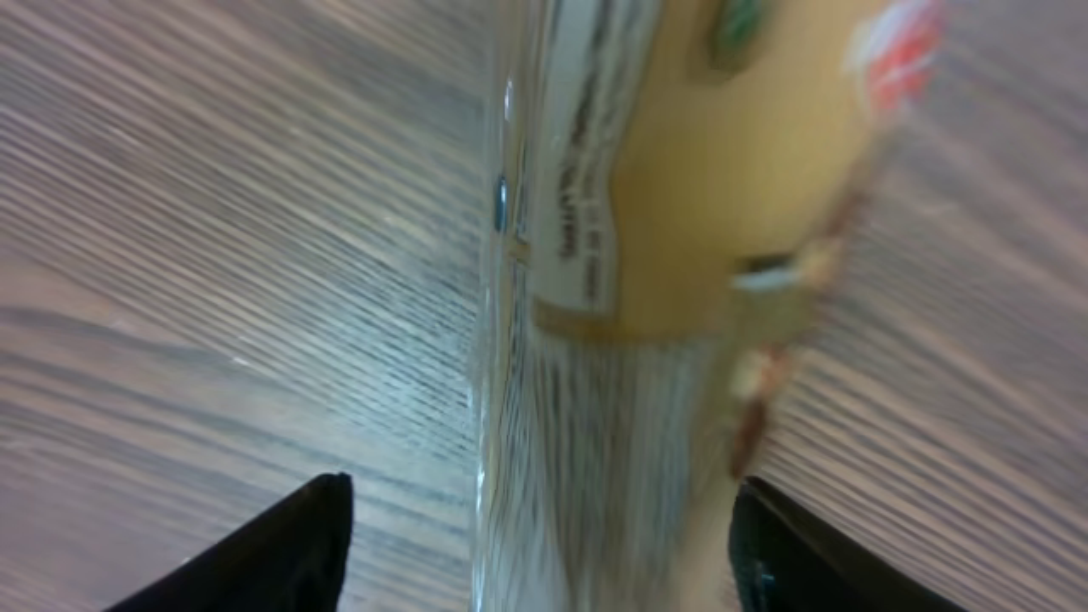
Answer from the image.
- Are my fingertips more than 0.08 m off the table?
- No.
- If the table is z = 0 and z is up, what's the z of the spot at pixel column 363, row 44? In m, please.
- 0.000 m.
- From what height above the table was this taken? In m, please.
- 0.121 m.
